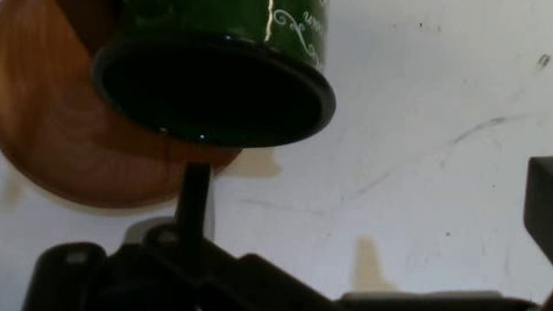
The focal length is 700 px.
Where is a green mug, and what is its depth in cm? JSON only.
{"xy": [256, 36], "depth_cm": 22.8}
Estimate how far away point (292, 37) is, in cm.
23.4
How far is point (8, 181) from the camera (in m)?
0.35
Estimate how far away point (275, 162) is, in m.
0.35
